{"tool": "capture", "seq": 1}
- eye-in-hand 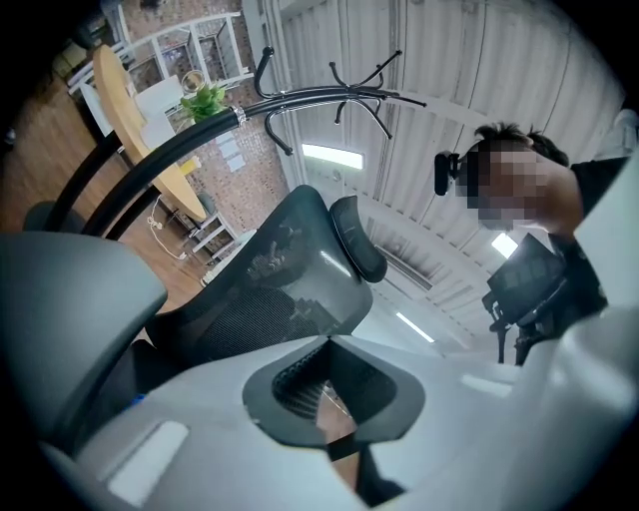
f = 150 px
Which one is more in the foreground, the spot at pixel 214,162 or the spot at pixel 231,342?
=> the spot at pixel 231,342
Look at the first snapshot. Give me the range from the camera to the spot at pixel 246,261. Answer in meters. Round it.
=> 0.27 metres
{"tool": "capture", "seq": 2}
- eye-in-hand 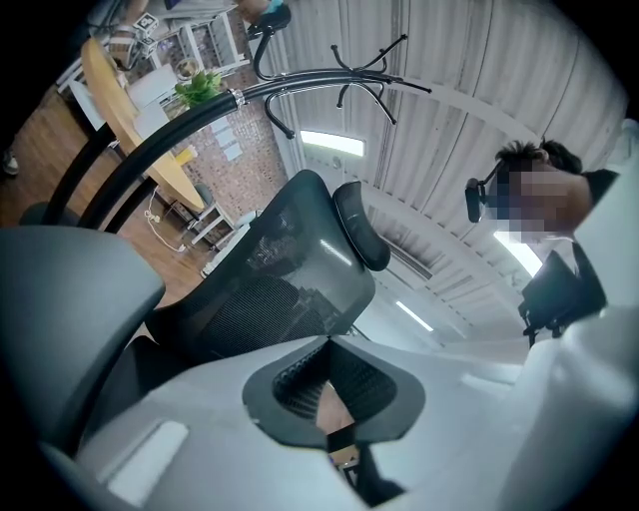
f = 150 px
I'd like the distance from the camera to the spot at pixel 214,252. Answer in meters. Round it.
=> 2.61 metres
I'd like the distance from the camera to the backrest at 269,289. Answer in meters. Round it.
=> 0.29 metres
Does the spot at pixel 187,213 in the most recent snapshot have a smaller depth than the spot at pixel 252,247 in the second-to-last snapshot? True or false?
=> false
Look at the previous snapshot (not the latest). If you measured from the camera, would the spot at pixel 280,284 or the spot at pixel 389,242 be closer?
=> the spot at pixel 280,284
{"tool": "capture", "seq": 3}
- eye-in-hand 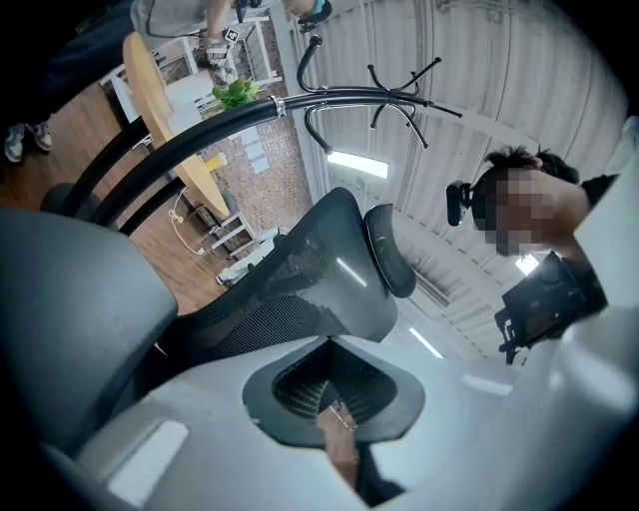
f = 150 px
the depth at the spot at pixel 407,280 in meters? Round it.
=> 0.48 metres
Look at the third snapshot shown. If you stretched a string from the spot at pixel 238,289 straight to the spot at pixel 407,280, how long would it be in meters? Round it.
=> 0.50 metres
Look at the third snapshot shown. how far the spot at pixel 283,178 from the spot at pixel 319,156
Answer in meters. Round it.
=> 0.84 metres
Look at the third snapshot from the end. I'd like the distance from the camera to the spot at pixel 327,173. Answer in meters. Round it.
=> 2.59 metres
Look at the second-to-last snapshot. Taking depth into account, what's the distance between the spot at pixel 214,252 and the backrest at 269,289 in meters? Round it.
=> 3.11 metres
